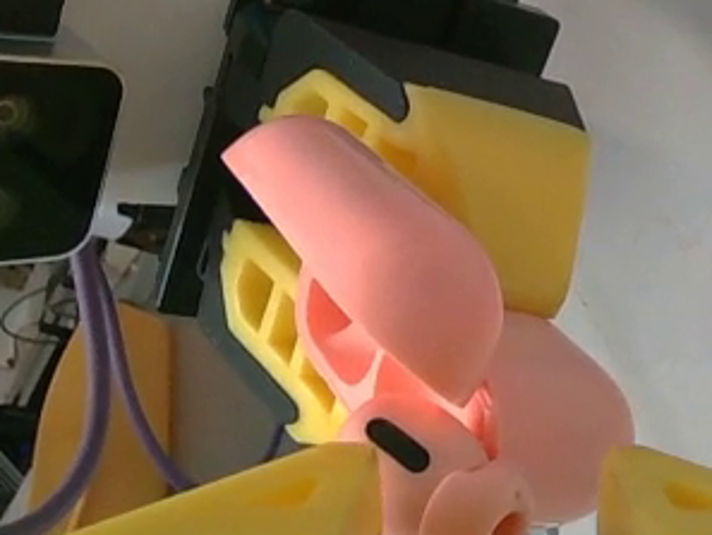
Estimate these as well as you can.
Estimate the real-world distance between the spot at (209, 142) and the spot at (329, 75).
1. 17.3 cm
2. 11.0 cm
3. 4.4 cm
4. 7.0 cm
3.
Estimate the real-world distance between the spot at (401, 526) and the spot at (389, 267).
1. 3.0 cm
2. 9.5 cm
3. 1.7 cm
4. 5.3 cm
1.
Estimate the real-world distance between the spot at (600, 200) and the spot at (80, 77).
1. 15.5 cm
2. 25.3 cm
3. 9.4 cm
4. 5.8 cm
2.
